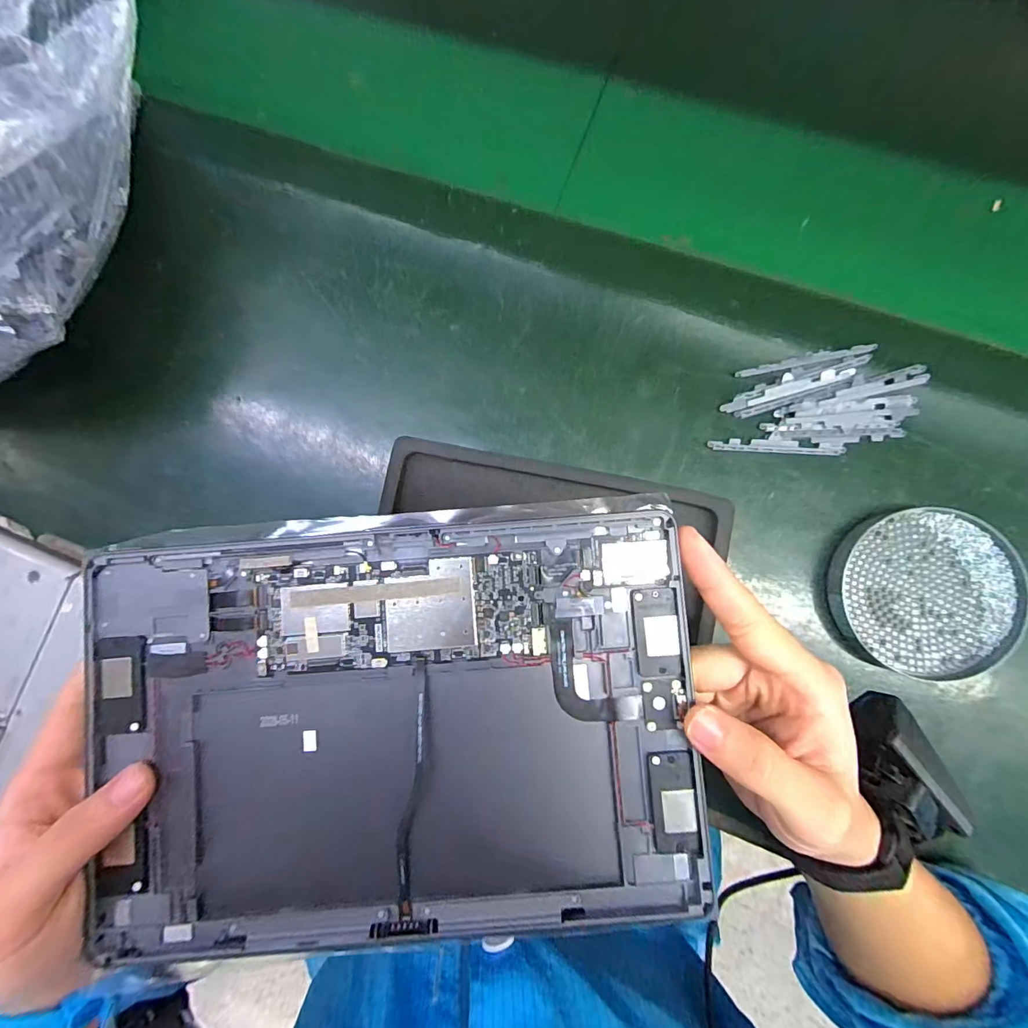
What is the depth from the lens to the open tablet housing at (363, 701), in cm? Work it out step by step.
Opposite edges: (89, 768), (703, 772)
Actual size parallel to the image plane ≈ 26.9 cm
Size in the image = √((703 − 89)² + (772 − 768)²) = 614 px
Focal length ≈ 450 px
Distance from the camera = focal length × actual size ÷ size in the image = 450 × 26.9 ÷ 614 = 19.7 cm
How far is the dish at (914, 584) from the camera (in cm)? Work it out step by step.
Opposite edges: (825, 594), (1027, 594)
Actual size parallel to the image plane ≈ 14.1 cm
Size in the image = 1027 − 825 = 202 px
Distance from the camera = focal length × actual size ÷ size in the image = 450 × 14.1 ÷ 202 = 31.4 cm
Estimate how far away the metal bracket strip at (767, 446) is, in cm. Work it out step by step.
Opposite edges: (705, 443), (846, 448)
Actual size parallel to the image plane ≈ 10.3 cm
Size in the image = √((846 − 705)² + (448 − 443)²) = 141 px
Distance from the camera = focal length × actual size ÷ size in the image = 450 × 10.3 ÷ 141 = 32.9 cm
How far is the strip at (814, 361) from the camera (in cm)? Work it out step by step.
Opposite edges: (734, 373), (876, 350)
Actual size parallel to the image plane ≈ 10.5 cm
Size in the image = √((876 − 734)² + (373 − 350)²) = 144 px
Distance from the camera = focal length × actual size ÷ size in the image = 450 × 10.5 ÷ 144 = 32.8 cm
